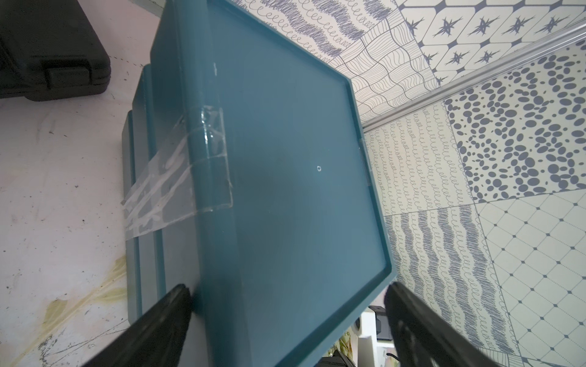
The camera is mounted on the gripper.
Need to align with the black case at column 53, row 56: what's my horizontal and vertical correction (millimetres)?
Move the gripper 215 millimetres to the left and 96 millimetres up.

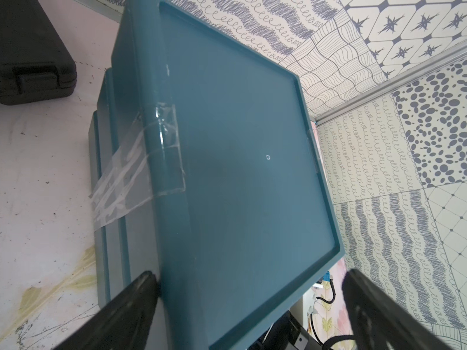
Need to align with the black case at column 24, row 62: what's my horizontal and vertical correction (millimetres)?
Move the gripper 226 millimetres to the left and 90 millimetres up.

